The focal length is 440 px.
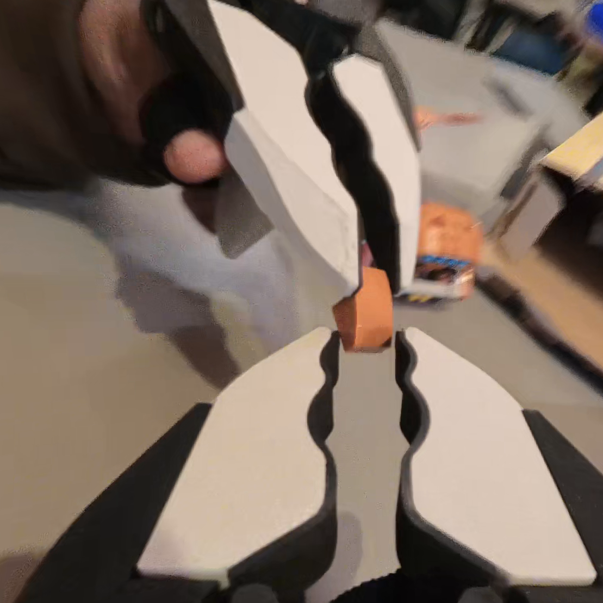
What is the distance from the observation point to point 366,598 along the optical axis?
0.165m

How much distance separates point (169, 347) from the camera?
232 mm

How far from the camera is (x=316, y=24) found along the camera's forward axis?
0.171 m

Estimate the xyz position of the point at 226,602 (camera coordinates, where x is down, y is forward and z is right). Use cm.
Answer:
(4.4, 6.0, -1.0)

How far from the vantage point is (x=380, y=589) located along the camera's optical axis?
0.551 feet

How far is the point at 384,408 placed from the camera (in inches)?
9.19

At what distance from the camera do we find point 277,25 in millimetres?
167

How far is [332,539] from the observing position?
0.233ft

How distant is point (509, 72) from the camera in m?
0.744

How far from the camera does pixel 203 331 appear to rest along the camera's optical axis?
243mm
